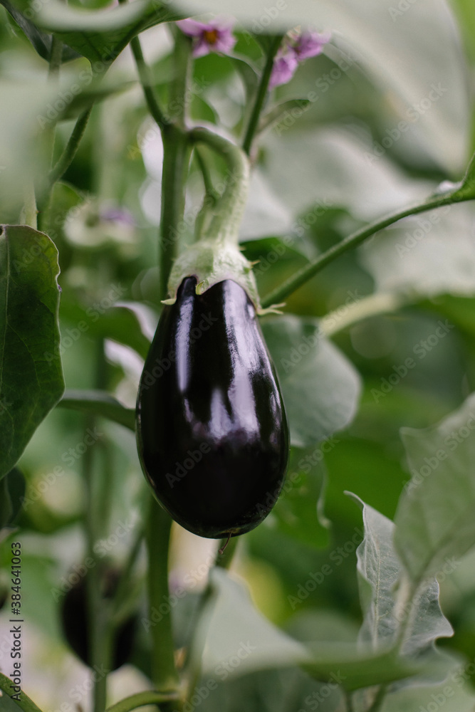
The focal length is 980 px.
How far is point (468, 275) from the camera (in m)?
0.942
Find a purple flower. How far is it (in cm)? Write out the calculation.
Position in the image: (295, 54)
Edge pixels: (268, 84), (328, 32)
Size in pixels = sqrt((328 - 268)**2 + (84 - 32)**2) = 79 px
Actual size ~ 5.2 cm
Depth = focal length * actual size / size in pixels = 980 * 5.2 / 79 = 64.5 cm
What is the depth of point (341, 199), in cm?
93.0
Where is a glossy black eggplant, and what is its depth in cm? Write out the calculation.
Position in the image: (211, 414)
Edge pixels: (192, 277), (220, 537)
Size in pixels = sqrt((220 - 192)**2 + (537 - 277)**2) = 262 px
Actual size ~ 13.6 cm
Depth = focal length * actual size / size in pixels = 980 * 13.6 / 262 = 50.9 cm
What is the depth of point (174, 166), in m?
0.575
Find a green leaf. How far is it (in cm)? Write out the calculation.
Position in the image: (392, 597)
Edge pixels: (353, 495), (417, 653)
Size in pixels = sqrt((417 - 353)**2 + (653 - 495)**2) = 170 px
Actual size ~ 9.5 cm
Depth = focal length * actual size / size in pixels = 980 * 9.5 / 170 = 54.8 cm
